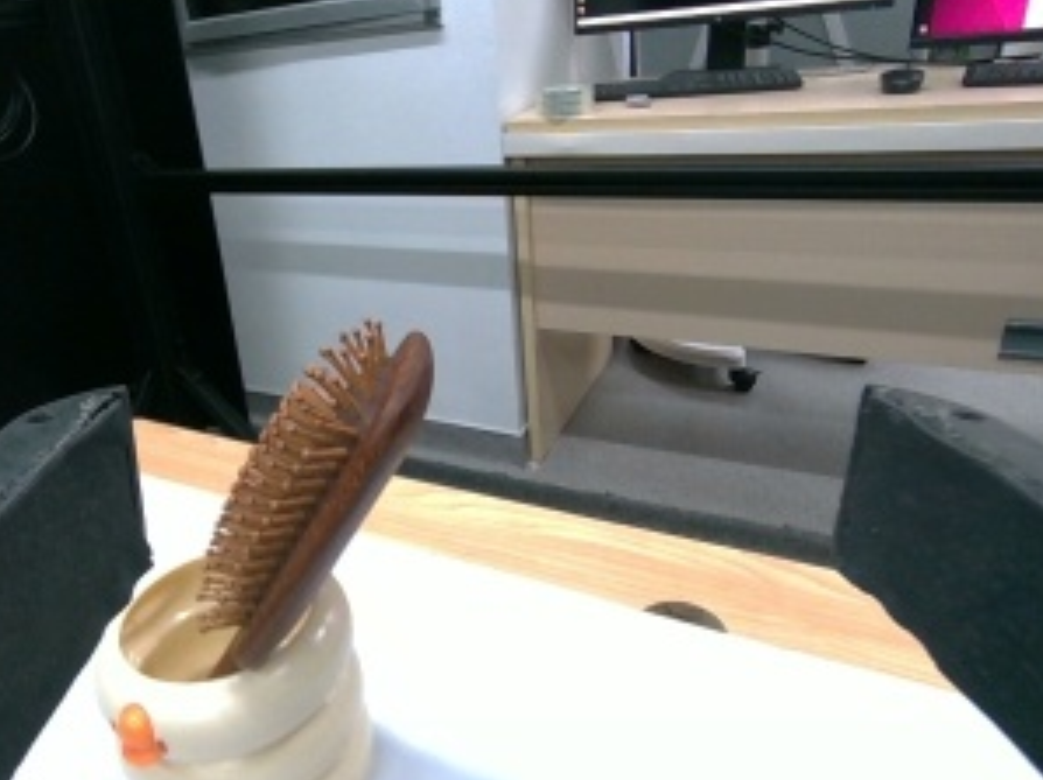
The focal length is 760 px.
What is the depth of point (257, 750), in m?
0.281
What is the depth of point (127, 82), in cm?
142.4
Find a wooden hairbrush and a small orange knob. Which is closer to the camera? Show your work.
Wooden hairbrush: at (327, 452), depth ~ 23.3 cm
Small orange knob: at (141, 746), depth ~ 26.4 cm
Comparison: 23.3 < 26.4
Closer to the camera: wooden hairbrush
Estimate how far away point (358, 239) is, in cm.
163.5
